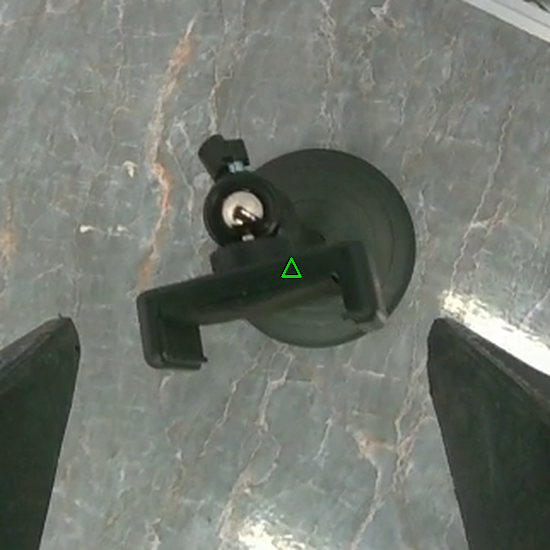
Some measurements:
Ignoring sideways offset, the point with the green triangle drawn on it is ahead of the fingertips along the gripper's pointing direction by 4.0 cm.
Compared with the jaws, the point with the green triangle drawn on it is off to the right.
